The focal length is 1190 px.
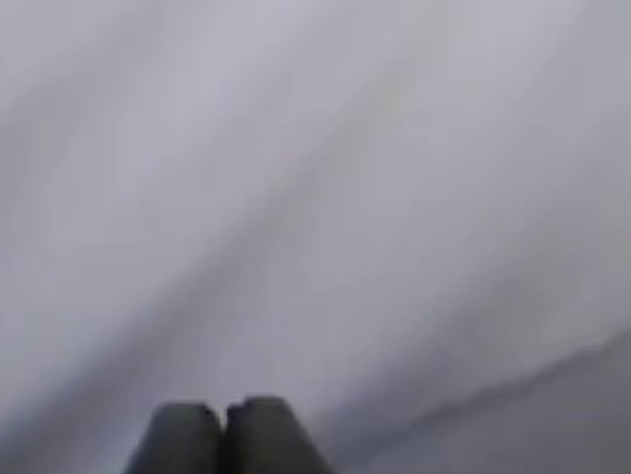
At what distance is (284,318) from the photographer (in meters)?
0.934

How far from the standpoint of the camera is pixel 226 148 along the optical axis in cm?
90.9

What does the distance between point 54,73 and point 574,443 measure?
0.505m

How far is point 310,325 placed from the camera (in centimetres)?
93.8

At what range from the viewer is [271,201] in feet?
3.018

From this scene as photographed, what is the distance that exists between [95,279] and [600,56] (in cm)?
42.4

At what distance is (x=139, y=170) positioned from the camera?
0.901 metres

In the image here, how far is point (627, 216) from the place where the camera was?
3.150ft

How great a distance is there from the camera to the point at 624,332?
0.974 metres

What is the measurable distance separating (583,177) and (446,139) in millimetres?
113

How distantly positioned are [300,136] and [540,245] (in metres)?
0.208

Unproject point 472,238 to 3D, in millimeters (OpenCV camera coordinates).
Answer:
(122, 1, 946)

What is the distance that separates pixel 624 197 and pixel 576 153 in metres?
0.052

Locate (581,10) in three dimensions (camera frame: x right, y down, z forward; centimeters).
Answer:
(20.1, -17.2, 92.8)

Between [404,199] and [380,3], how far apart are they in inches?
5.97

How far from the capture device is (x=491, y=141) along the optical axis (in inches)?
36.90

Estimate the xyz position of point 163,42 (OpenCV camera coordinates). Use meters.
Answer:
(-0.115, -0.147, 0.889)

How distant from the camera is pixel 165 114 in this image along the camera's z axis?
2.947 feet
